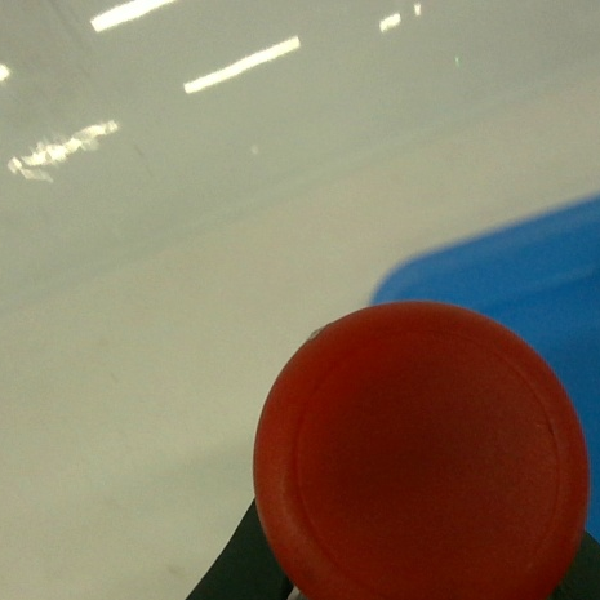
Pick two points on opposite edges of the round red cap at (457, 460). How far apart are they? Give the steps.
Real span ≈ 3.9 cm
Edge pixels: (254, 460), (587, 460)
Span in the image = 587 − 254 = 333 px
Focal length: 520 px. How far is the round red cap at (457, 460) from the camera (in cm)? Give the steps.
Depth = focal length × real span / span in the image = 520 × 3.9 / 333 = 6.1 cm
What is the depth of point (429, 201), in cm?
32.2
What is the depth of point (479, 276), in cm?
26.1
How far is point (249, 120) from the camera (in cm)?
37.3
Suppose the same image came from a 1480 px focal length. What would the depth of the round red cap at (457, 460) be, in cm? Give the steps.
Depth = focal length × real span / span in the image = 1480 × 3.9 / 333 = 17.3 cm
